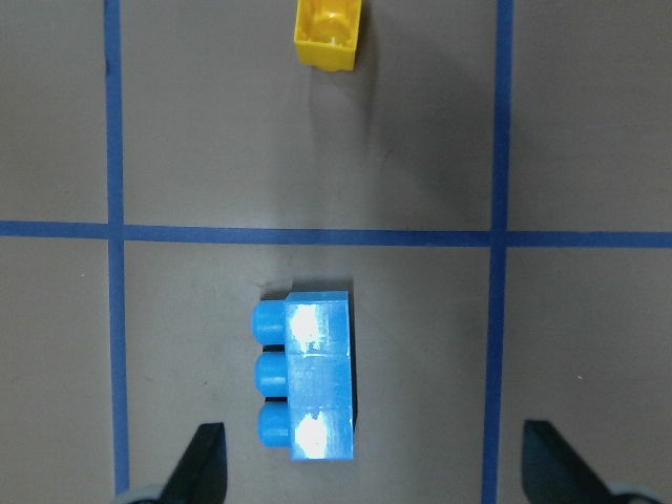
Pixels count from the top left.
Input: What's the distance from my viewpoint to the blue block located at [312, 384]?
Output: 10.9 inches
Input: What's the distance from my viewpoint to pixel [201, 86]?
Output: 11.6 inches
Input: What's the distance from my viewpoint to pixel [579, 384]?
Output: 12.2 inches
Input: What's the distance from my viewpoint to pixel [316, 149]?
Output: 11.8 inches
